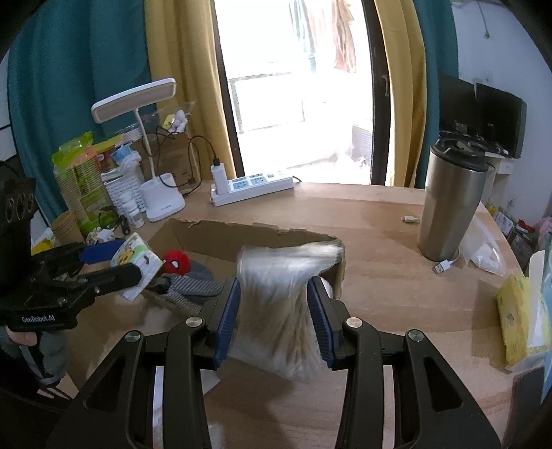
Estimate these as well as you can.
I need to know: is the spot at pixel (375, 207) nearer the camera than the spot at pixel (385, 70) is?
(A) Yes
(B) No
Answer:
(A)
between the spot at pixel (407, 337) and the spot at pixel (254, 68) which is further from camera
(A) the spot at pixel (407, 337)
(B) the spot at pixel (254, 68)
Answer:
(B)
If I'm looking through this camera, how far away is the spot at pixel (372, 222)?
(A) 0.347 m
(B) 0.548 m
Answer:
(A)
Ranking the spot at pixel (183, 286) and the spot at pixel (345, 325) by distance from the camera, which comes out farther?
(A) the spot at pixel (345, 325)
(B) the spot at pixel (183, 286)
Answer:
(B)
